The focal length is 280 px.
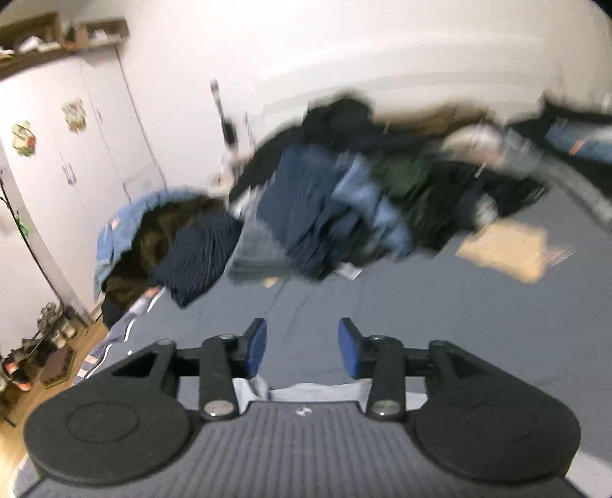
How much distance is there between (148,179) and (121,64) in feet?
3.439

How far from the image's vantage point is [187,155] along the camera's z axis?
1901 millimetres

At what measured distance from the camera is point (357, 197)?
55.0 cm

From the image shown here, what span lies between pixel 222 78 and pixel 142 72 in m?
0.773

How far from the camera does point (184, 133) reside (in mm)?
1793

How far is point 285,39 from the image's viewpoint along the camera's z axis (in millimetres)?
1223

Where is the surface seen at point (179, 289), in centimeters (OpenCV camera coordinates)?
(-29.2, 7.5, 62.9)

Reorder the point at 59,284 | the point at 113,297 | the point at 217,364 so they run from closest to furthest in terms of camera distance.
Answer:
the point at 217,364 → the point at 113,297 → the point at 59,284

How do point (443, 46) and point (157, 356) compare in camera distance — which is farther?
point (443, 46)

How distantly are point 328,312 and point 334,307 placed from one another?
0.015 metres

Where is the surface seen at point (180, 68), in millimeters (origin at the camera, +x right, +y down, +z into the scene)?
(-834, -1282, 1497)

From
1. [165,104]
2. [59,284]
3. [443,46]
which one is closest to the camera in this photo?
[443,46]

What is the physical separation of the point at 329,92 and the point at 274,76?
1.061 ft

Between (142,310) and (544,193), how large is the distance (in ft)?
3.848

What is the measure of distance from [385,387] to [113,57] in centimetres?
262.2

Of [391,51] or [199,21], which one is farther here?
[199,21]

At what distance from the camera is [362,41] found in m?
1.103

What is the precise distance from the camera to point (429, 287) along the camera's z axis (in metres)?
0.478

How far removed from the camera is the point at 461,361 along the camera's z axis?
0.076m

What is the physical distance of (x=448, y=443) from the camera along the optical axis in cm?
4.2

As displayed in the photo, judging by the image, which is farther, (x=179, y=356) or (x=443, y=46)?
(x=443, y=46)

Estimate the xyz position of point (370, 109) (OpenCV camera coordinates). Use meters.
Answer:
(0.293, -0.640, 1.097)

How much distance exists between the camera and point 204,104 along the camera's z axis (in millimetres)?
1620
